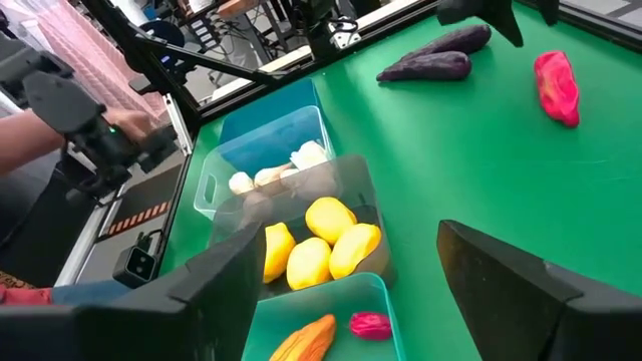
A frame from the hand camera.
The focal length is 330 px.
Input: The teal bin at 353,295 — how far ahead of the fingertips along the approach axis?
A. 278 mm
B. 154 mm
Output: B
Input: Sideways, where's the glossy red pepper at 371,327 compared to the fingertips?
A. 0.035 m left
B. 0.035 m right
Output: B
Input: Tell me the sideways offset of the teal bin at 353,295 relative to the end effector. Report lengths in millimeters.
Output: 20 mm right
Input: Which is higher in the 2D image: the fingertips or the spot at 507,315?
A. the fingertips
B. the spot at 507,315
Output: A
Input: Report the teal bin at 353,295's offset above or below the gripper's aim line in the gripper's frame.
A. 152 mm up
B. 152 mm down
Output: B
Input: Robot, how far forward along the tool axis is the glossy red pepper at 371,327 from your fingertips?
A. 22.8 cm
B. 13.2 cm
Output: B
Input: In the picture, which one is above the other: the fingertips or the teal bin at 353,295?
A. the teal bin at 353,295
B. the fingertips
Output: B
